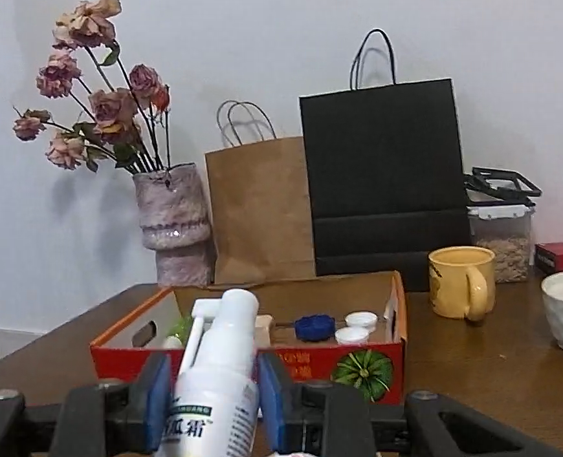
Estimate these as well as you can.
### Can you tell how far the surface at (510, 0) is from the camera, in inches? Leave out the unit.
28.1

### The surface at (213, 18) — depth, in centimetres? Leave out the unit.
88.3

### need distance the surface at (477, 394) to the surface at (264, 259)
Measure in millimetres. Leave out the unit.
507

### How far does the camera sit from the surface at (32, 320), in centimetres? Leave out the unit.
121.6

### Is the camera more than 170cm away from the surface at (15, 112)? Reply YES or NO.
NO

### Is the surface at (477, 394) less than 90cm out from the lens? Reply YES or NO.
YES

